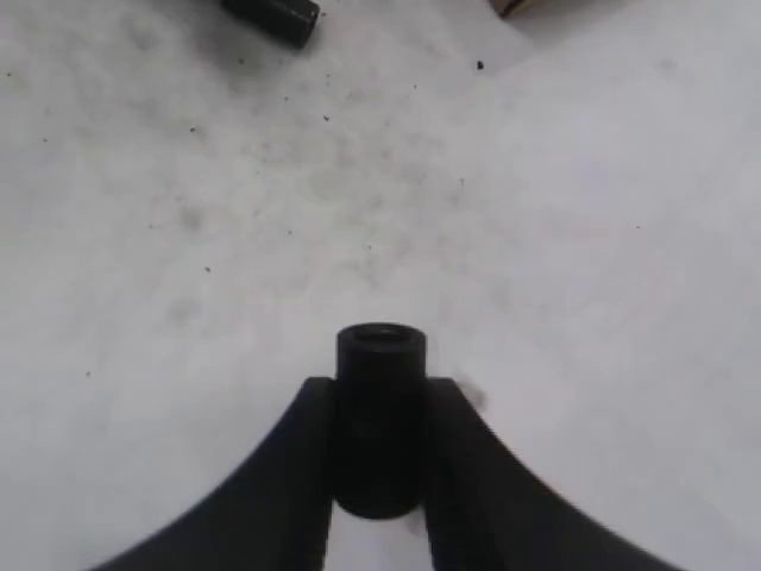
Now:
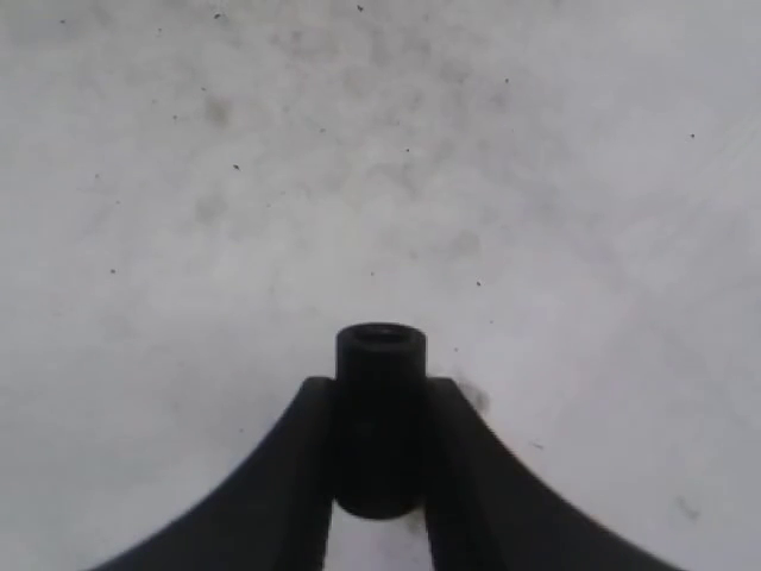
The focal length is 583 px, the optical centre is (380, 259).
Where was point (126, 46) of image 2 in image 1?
[107, 162]
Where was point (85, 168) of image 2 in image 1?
[64, 276]
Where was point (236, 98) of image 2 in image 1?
[208, 205]
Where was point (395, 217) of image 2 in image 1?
[357, 312]
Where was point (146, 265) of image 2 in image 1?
[120, 367]
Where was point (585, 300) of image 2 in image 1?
[539, 387]
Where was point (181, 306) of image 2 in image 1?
[152, 405]
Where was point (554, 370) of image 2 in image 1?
hidden
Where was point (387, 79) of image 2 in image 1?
[350, 183]
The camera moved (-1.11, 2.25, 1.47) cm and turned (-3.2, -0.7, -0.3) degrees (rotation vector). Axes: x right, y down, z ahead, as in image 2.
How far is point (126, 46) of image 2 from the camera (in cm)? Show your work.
Match in image 1: (107, 162)
Lens distortion: small
With the camera's turn undone = (107, 162) rotated by (3.2, 0.7, 0.3) degrees = (113, 127)
Parallax in y = 127 - 46 = 81 px
Pixels from centre = 127 - 259 = -132 px
Depth = (focal length * move down - pixels from centre * move ahead) / parallax = (583 * 2.25 - (-132) * 1.47) / 81 = (1311.75 - (-194.04)) / 81 = 1505.79 / 81 = 18.6 cm
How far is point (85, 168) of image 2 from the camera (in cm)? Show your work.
Match in image 1: (64, 276)
Lens distortion: small
With the camera's turn undone = (64, 276) rotated by (3.2, 0.7, 0.3) degrees = (73, 242)
Parallax in y = 242 - 168 = 74 px
Pixels from centre = 242 - 259 = -17 px
Depth = (focal length * move down - pixels from centre * move ahead) / parallax = (583 * 2.25 - (-17) * 1.47) / 74 = (1311.75 - (-24.99)) / 74 = 1336.74 / 74 = 18.1 cm
